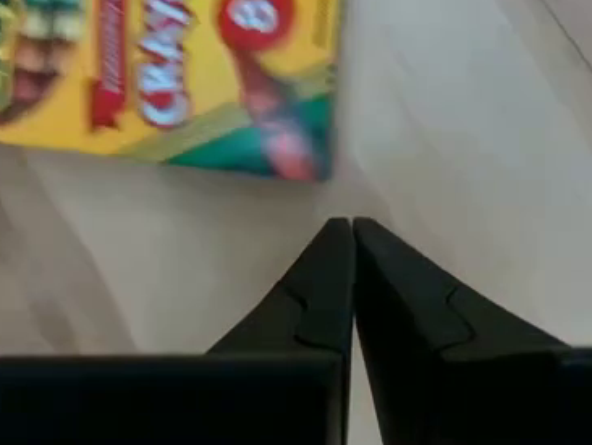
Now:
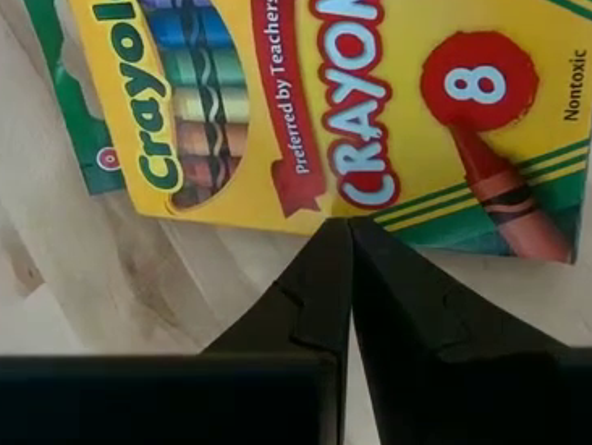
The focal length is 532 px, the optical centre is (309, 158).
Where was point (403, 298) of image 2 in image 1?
on the gripper
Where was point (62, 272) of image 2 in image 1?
out of view
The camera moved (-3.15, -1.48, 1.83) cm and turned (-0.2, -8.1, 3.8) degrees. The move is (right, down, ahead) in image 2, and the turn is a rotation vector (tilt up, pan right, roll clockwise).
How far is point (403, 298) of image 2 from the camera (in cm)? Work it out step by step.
Match in image 1: it moves with the camera, so can't triangulate
Depth by eye ≈ 7.1 cm
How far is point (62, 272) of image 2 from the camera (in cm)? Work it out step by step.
Match in image 1: out of view, so can't triangulate
Depth by eye ≈ 14.5 cm
